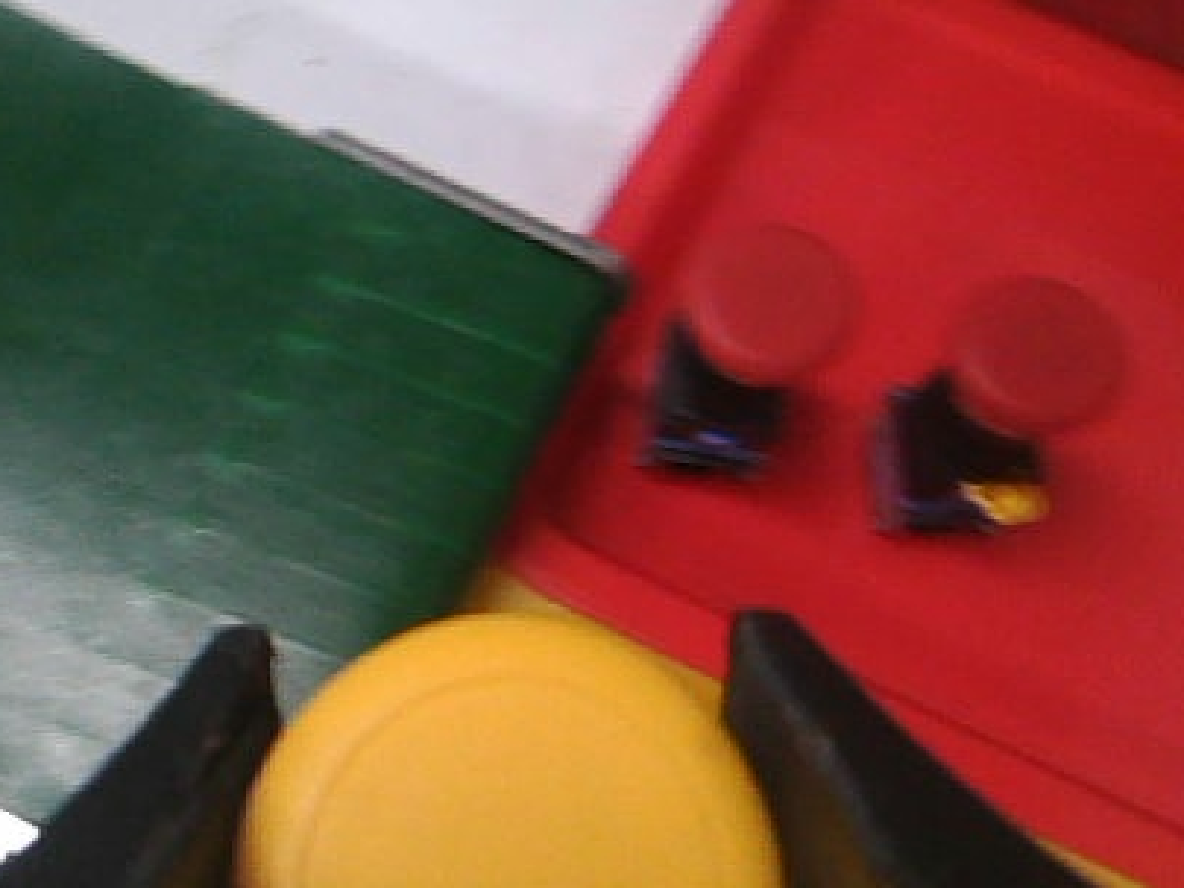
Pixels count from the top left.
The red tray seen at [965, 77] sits 43.0 centimeters from the camera.
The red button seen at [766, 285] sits 31.1 centimeters from the camera.
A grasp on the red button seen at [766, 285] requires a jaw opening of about 3.6 centimeters.
